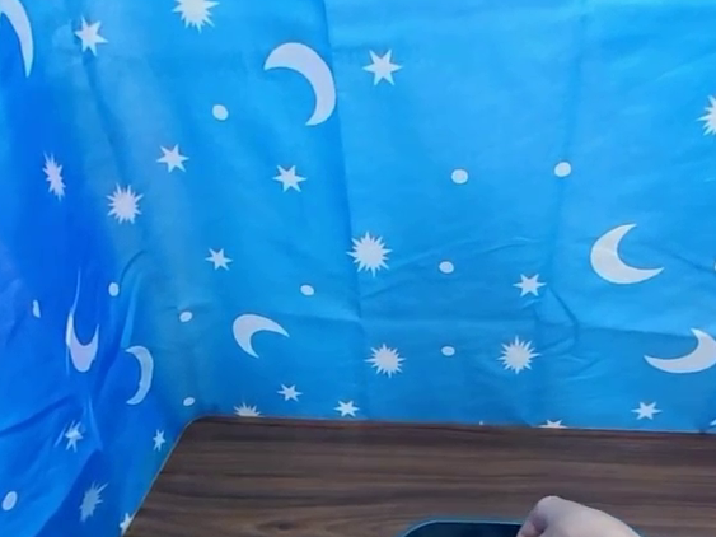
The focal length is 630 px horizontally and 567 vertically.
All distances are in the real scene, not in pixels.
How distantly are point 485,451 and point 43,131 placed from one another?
1.835 feet

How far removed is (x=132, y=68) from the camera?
580mm

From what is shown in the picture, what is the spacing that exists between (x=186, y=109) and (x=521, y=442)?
0.531 meters

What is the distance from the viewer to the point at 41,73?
515 millimetres

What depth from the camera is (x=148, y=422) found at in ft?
2.359

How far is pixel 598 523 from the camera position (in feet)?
1.361

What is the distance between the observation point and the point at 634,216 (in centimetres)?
55.0

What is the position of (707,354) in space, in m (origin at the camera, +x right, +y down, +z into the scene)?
(0.350, 0.096, 0.603)

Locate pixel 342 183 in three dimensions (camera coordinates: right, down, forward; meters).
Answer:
(-0.014, -0.086, 0.592)

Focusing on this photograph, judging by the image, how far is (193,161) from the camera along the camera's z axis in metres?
0.629

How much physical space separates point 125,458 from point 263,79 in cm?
45.2

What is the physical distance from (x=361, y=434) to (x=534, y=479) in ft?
0.718

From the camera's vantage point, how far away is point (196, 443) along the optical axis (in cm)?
79.2

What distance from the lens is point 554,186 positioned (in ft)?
1.819

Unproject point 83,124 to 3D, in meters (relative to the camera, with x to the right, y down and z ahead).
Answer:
(-0.235, -0.136, 0.567)

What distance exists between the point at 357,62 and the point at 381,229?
0.166 meters

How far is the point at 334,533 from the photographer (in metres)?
0.623
